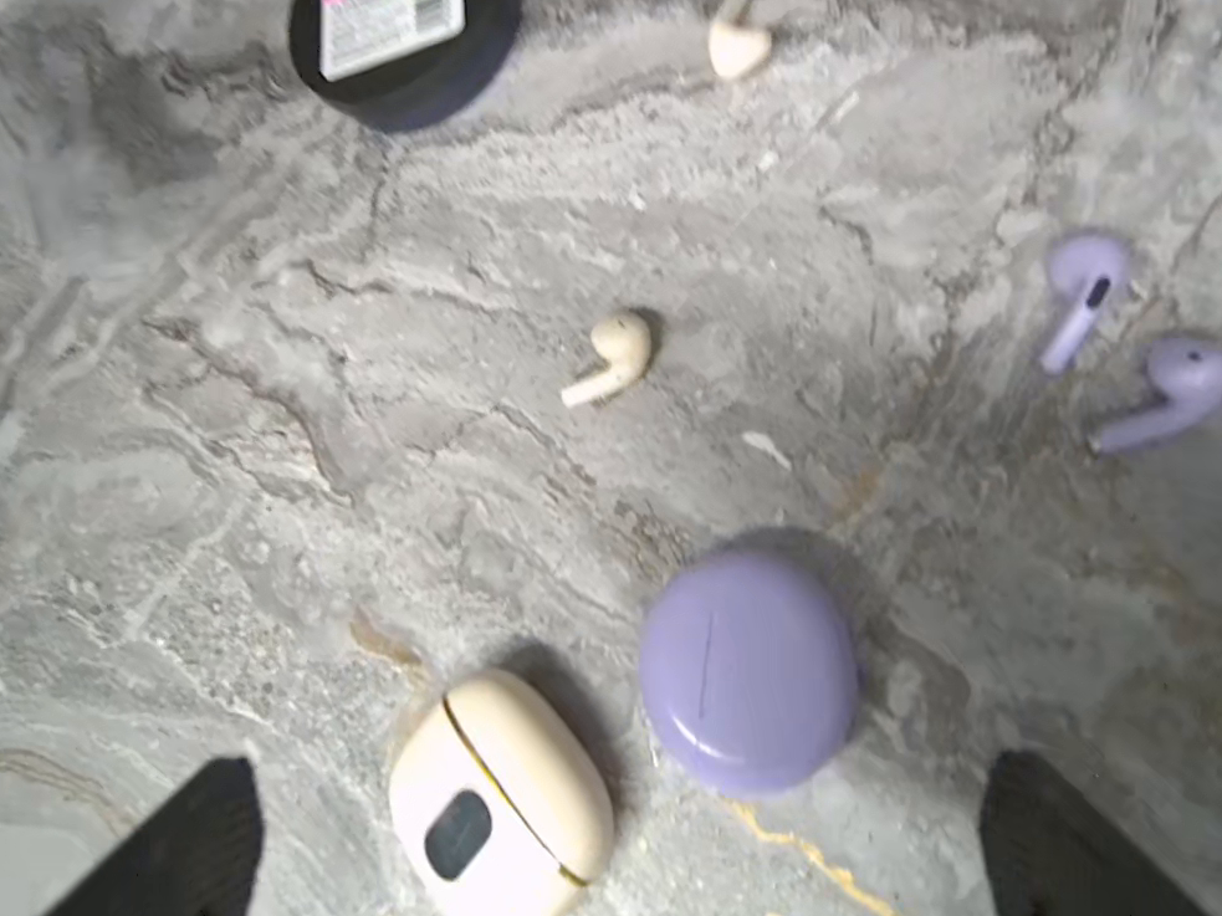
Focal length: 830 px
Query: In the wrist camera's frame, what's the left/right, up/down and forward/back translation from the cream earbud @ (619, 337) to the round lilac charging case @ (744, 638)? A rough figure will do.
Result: 3 cm to the right, 6 cm down and 4 cm back.
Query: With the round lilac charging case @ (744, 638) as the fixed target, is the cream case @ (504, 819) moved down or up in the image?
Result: Up.
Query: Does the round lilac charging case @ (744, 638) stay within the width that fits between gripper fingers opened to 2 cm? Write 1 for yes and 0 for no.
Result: 0
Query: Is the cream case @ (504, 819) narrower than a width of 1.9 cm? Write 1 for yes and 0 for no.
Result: 0
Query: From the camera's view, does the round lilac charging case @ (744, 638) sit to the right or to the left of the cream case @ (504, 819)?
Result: Right.
